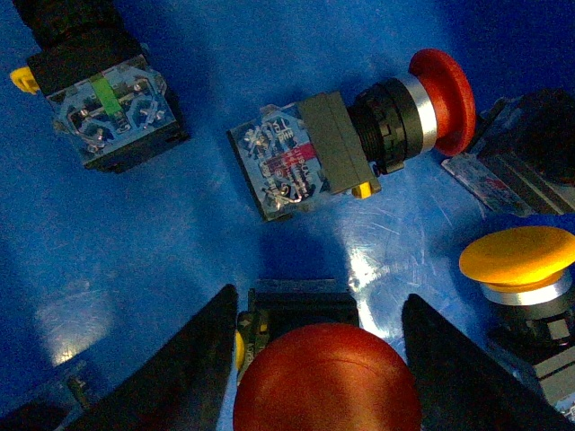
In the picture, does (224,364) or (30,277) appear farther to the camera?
(30,277)

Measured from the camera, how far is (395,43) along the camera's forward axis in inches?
5.59

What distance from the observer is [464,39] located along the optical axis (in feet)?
0.469

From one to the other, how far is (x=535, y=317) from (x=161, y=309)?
0.434 feet

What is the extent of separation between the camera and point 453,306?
0.474 ft

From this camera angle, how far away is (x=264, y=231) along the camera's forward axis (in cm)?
13.8

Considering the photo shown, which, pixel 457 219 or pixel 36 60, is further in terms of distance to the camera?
pixel 457 219

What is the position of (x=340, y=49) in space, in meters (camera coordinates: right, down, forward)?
(0.021, -0.067, 0.141)

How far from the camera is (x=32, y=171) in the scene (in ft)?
0.437

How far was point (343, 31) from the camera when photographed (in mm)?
141

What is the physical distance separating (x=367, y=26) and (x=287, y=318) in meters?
0.116

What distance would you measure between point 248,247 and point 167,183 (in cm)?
3.9

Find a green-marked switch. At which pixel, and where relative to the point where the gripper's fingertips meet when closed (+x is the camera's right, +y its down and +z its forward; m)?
(108, 109), offset (-0.063, -0.055, 0.007)

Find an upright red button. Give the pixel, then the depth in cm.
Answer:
(328, 381), 6.6 cm

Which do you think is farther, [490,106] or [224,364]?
[490,106]

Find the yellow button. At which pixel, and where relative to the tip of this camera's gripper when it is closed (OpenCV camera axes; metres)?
(520, 260), offset (0.068, -0.008, 0.015)

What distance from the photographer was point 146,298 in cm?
13.5

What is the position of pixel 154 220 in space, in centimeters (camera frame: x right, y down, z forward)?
(-5.0, 0.0, 13.5)

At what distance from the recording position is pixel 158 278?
0.444 ft

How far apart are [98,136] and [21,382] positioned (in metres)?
0.097
